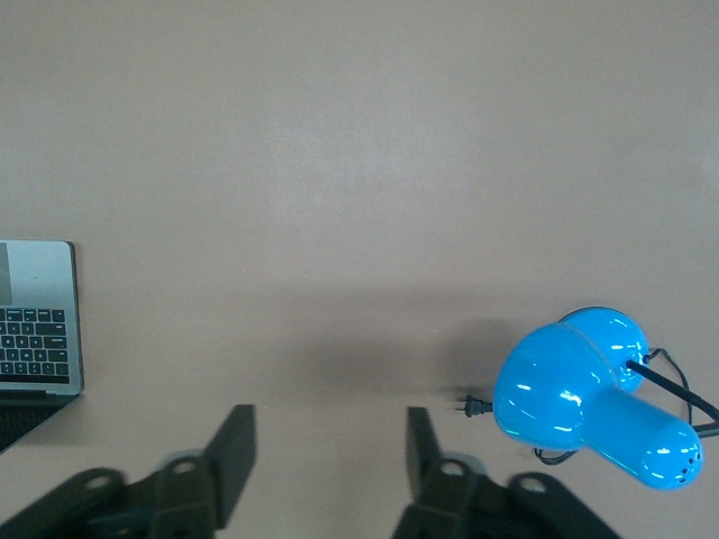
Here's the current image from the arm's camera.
Quick one: depth of pixel (697, 147) (centimetres)? No need to be exact. Just the number.
55
Depth-wise, pixel (455, 495) or pixel (334, 473): which comes first?
pixel (455, 495)
Checking: how far is pixel (176, 201) from my camera right now (centimetres)? No need to be exact. Just the number.
57
How far back from the lens is pixel (111, 289) (centimetres)? No need to be exact. Just the number.
58
Would you say pixel (424, 213) sits under 30 cm away from the camera?
No
Tell me the distance from the viewpoint to pixel (76, 274). Measure in centimetres. No need to be exact. Just the number.
58
